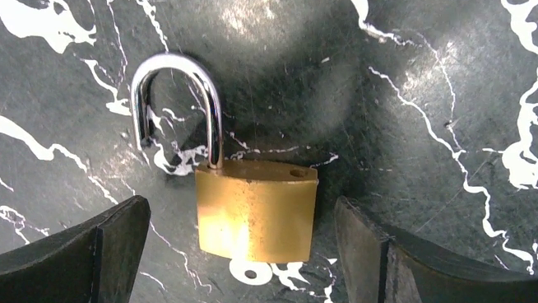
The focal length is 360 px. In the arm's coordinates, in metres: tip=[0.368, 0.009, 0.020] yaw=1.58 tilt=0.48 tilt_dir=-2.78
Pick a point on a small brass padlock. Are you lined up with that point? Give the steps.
Small brass padlock: pixel (257, 195)
Going straight down, the gripper lands at: (240, 204)
Offset right in the picture: about 0.009 m
Offset up in the picture: about 0.010 m
Picture right, in the arm's axes = (cos(yaw), sin(yaw)) = (cos(1.58), sin(1.58)) = (-0.009, 1.000)
Picture up, in the arm's axes = (-sin(yaw), cos(yaw)) = (-1.000, -0.009)
Move = offset right * picture right + offset up * picture up = 0.009 * (-0.009, 1.000) + 0.010 * (-1.000, -0.009) = (-0.010, 0.009) m
New position = tip + move = (0.368, 0.009) + (-0.010, 0.009) = (0.358, 0.018) m
Length of the move = sqrt((-0.010)^2 + 0.009^2) = 0.013 m
Lined up (within 0.02 m)? 0.013 < 0.02, so yes
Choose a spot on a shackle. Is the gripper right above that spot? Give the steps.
Shackle: pixel (164, 60)
Going straight down, the gripper lands at: (240, 204)
Offset right in the picture: about -0.027 m
Offset up in the picture: about 0.058 m
Picture right, in the arm's axes = (cos(yaw), sin(yaw)) = (cos(1.58), sin(1.58)) = (-0.009, 1.000)
Picture up, in the arm's axes = (-sin(yaw), cos(yaw)) = (-1.000, -0.009)
Move = offset right * picture right + offset up * picture up = -0.027 * (-0.009, 1.000) + 0.058 * (-1.000, -0.009) = (-0.058, -0.028) m
New position = tip + move = (0.368, 0.009) + (-0.058, -0.028) = (0.310, -0.019) m
Length of the move = sqrt((-0.058)^2 + (-0.028)^2) = 0.064 m
Lined up (within 0.02 m)? 0.064 >= 0.02, so no
